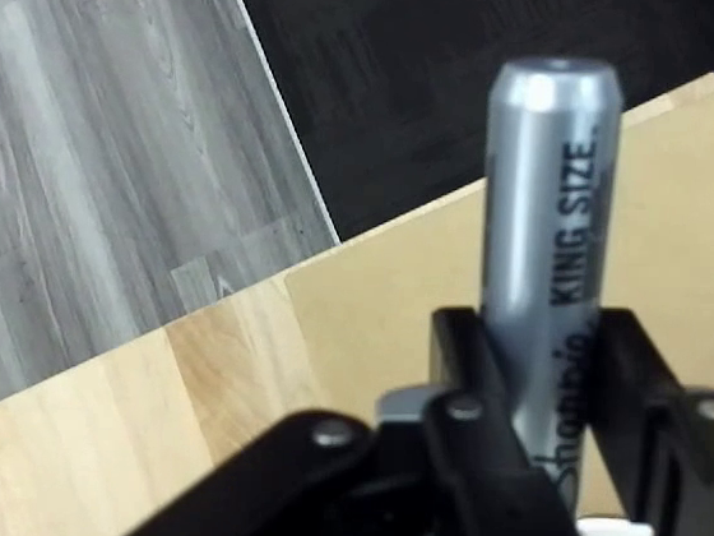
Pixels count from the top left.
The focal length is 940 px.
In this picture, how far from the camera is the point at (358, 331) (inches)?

16.0in

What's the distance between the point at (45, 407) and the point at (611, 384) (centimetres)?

44.4cm

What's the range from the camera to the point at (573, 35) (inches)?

52.0in

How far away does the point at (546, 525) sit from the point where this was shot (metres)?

0.095m

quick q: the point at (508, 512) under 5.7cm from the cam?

no

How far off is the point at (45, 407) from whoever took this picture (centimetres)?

53.4cm

